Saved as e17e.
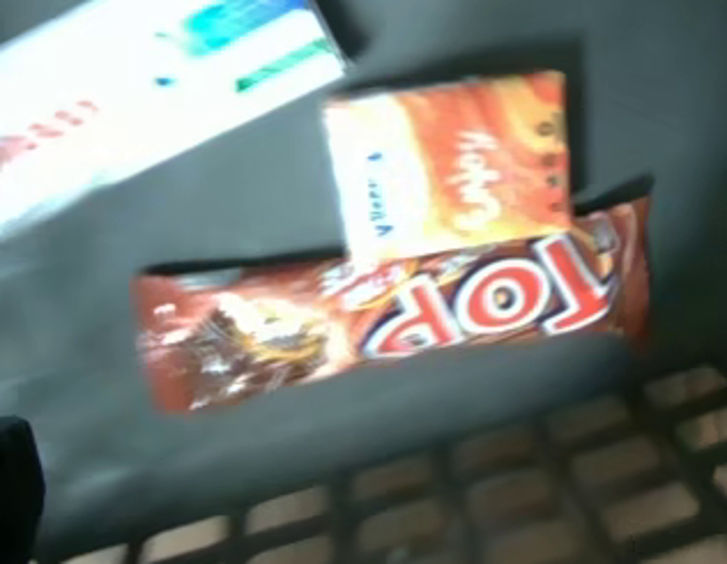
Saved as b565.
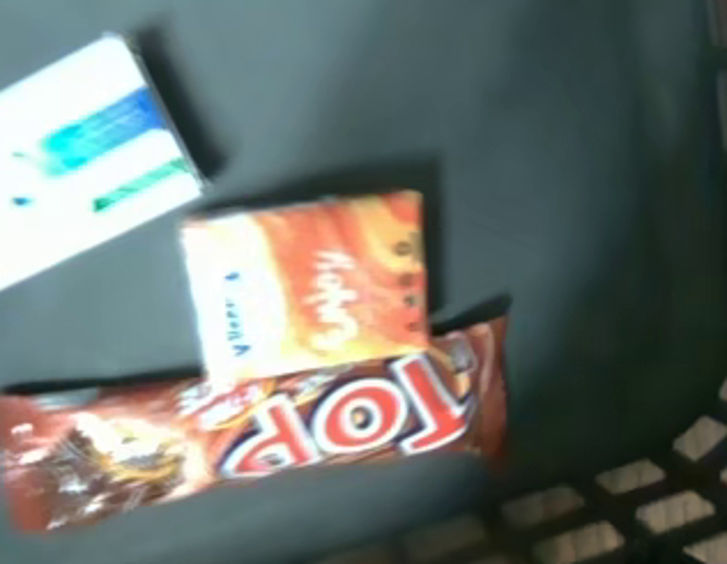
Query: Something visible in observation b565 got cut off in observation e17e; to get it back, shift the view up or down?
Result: Up.
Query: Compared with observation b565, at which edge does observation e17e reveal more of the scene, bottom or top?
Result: Bottom.
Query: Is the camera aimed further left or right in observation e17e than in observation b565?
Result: Left.
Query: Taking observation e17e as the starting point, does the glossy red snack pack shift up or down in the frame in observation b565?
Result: Down.
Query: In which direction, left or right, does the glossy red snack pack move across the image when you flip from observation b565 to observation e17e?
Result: Right.
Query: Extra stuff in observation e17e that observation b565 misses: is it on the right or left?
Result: Left.
